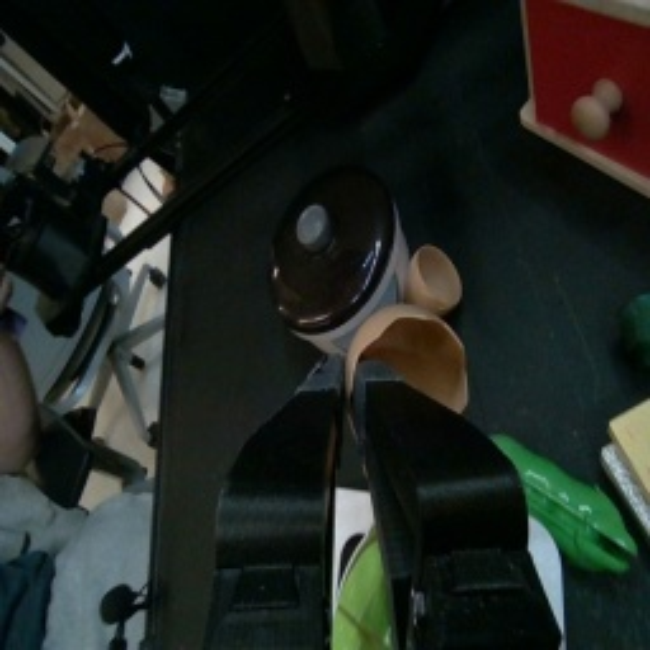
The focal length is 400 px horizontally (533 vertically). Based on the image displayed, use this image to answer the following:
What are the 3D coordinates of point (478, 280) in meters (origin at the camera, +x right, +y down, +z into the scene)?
(0.119, -0.025, 0.313)

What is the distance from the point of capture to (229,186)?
1.770ft

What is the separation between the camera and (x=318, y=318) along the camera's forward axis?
0.964 ft

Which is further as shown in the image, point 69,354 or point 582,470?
point 69,354

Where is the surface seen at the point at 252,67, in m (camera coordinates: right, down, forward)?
(-0.112, -0.289, 0.598)

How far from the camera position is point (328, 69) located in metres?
0.44

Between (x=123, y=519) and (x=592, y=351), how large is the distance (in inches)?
25.13

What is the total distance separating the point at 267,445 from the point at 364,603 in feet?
0.50

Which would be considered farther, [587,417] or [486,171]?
[486,171]

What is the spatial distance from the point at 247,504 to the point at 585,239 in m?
0.30

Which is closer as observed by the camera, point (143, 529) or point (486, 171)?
point (486, 171)

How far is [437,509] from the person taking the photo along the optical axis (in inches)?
2.86

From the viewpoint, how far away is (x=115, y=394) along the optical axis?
1609 mm

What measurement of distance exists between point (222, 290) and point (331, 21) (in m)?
0.25

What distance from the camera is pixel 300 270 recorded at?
0.31m

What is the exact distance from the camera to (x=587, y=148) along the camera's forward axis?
0.29m

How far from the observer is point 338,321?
0.950ft
